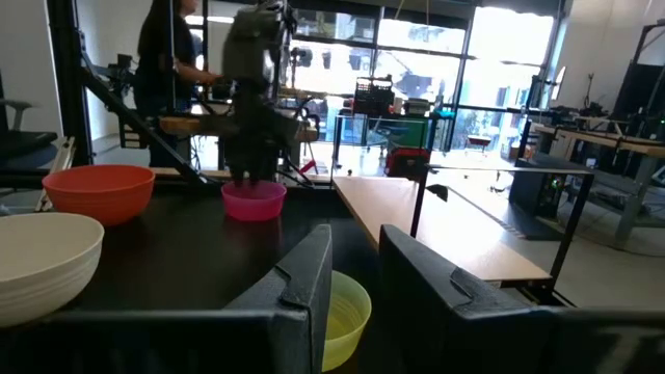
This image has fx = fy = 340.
The forward distance from the fingertips along the approach axis to the yellow bowl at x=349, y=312 is 0.177 meters.
For alignment with the thin black post at x=587, y=182, the direction of travel is right.
The thin black post at x=587, y=182 lies ahead of the gripper tips, along the gripper axis, by 0.267 meters.
For the jaws to point directly at the yellow bowl, the camera frame direction is down.
